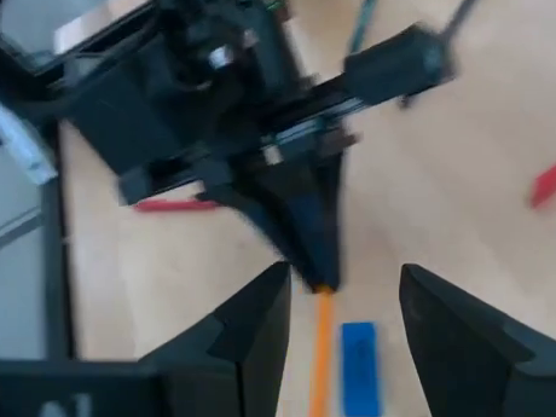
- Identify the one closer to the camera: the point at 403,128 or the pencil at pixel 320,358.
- The pencil at pixel 320,358
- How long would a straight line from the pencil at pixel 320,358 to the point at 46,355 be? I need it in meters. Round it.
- 0.21 metres
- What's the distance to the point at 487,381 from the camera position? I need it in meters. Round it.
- 0.06 metres
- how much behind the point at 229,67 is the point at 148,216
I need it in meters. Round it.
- 0.20 metres
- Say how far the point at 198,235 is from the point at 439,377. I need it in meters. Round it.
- 0.25 metres
